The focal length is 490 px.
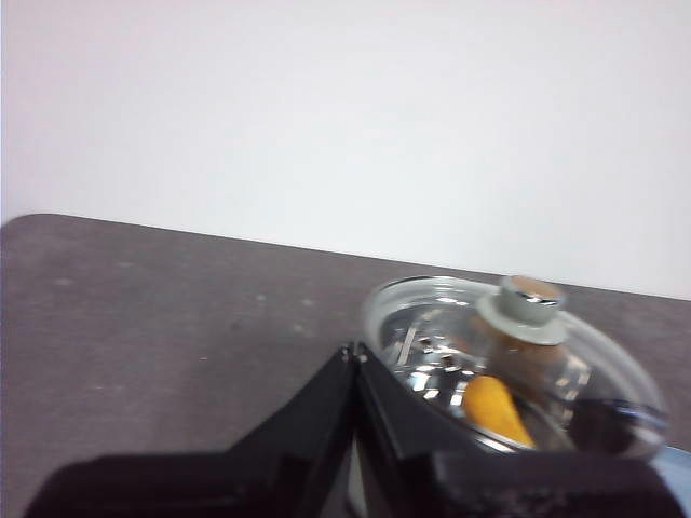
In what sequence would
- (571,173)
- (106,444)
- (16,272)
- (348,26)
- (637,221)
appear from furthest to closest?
1. (637,221)
2. (571,173)
3. (348,26)
4. (16,272)
5. (106,444)

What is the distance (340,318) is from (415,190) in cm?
31.2

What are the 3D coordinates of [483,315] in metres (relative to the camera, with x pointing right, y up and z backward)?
(0.100, -0.043, -0.378)

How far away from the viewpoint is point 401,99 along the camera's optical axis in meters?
0.772

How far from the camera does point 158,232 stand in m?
0.787

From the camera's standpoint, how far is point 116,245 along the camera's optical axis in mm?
717

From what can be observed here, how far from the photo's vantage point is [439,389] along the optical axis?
0.453 meters

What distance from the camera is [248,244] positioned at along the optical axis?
0.821 meters

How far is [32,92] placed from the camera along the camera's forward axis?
0.687m

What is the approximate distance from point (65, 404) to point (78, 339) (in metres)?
0.098

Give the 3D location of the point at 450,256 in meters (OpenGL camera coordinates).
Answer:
(0.184, 0.006, -0.924)

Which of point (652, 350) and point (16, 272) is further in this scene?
point (652, 350)

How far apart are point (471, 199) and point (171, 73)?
20.67 inches

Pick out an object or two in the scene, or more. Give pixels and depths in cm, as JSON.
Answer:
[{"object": "corn", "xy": [495, 408], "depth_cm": 40.3}]

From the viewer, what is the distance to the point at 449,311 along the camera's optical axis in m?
0.469

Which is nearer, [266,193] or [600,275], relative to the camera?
[266,193]

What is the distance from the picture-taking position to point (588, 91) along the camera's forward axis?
788 millimetres

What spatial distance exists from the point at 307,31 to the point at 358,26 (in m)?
0.075
